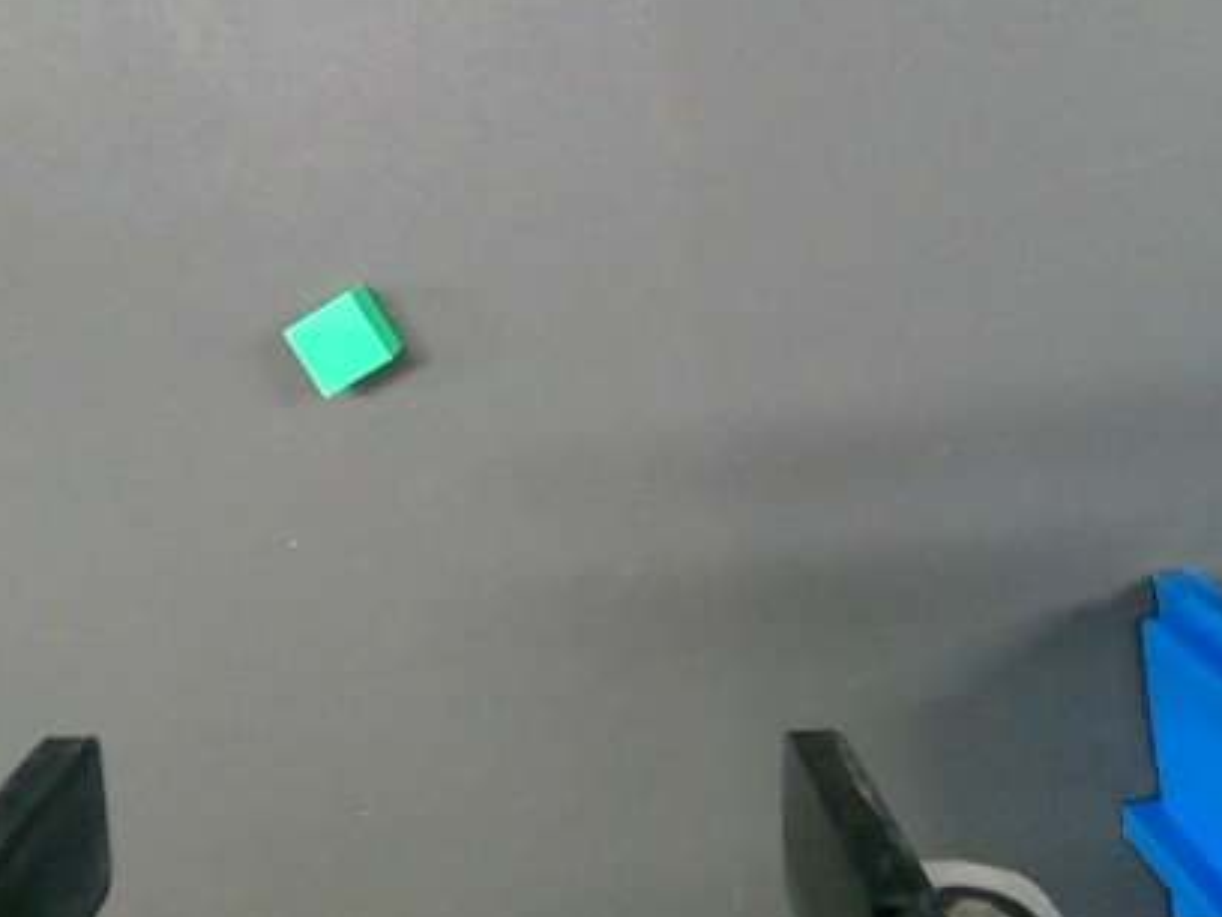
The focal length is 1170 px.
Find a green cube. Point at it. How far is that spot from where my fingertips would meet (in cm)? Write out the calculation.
Where the fingertips would meet: pixel (448, 811), depth ≈ 16.4 cm
Green cube: pixel (342, 343), depth ≈ 51.0 cm
Ahead = object depth − fingertip depth = 51.0 − 16.4 = 34.6 cm
Right of the fingertips ≈ -6.8 cm
Down from the fingertips ≈ -7.5 cm
Straight-line distance = √(ahead² + right² + down²) = √(34.6² + (-6.8)² + (-7.5)²) = 36.1 cm
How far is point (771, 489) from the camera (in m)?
0.541
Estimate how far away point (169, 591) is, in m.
0.563
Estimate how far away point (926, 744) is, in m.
0.557
